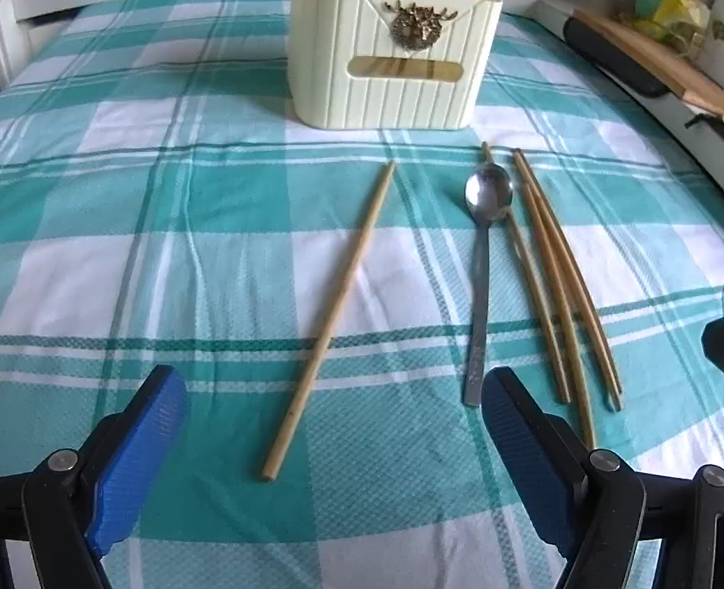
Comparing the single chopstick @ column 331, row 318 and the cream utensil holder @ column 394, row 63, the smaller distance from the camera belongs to the single chopstick.
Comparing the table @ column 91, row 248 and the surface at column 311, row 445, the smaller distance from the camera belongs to the surface at column 311, row 445.
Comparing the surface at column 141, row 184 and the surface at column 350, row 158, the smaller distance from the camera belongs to the surface at column 141, row 184.
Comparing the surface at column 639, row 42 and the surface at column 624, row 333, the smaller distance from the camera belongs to the surface at column 624, row 333.
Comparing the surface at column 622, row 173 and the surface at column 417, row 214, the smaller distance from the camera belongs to the surface at column 417, row 214.
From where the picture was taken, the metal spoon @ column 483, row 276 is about 25.6cm away.
